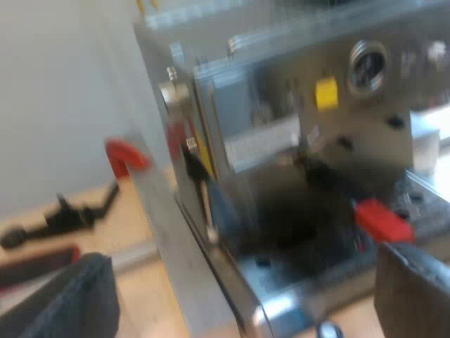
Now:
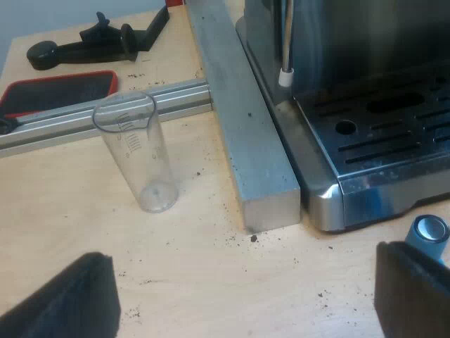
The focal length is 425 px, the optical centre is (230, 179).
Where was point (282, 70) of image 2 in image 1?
[208, 227]
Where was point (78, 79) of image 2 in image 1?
[44, 255]
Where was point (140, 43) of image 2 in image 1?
[96, 214]
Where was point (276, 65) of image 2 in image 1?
[204, 222]
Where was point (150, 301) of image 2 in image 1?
out of view
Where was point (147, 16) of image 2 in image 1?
[100, 190]
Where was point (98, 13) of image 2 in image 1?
[57, 194]
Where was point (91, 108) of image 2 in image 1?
hidden
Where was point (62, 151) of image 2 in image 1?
hidden
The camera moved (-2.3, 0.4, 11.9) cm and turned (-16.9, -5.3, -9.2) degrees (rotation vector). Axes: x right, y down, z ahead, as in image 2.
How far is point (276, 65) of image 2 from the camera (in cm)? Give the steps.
In image 1: (204, 222)
Lens distortion: small
Without the rotation = (204, 222) rotated by (16.9, 5.3, 9.2) degrees = (247, 94)
Disparity in x = 247 − 276 = -29 px
Pixels from centre = 247 − 230 = 17 px
Depth = (focal length × move right − pixels from centre × move ahead) ÷ disparity = (425 × (-2.3) − 17 × 11.9) ÷ (-29) = (-977.5 − 202.3) ÷ (-29) = -1179.8 ÷ (-29) = 40.7 cm
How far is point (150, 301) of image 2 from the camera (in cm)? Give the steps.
In image 1: out of view, so can't triangulate
Depth by eye ≈ 35.1 cm
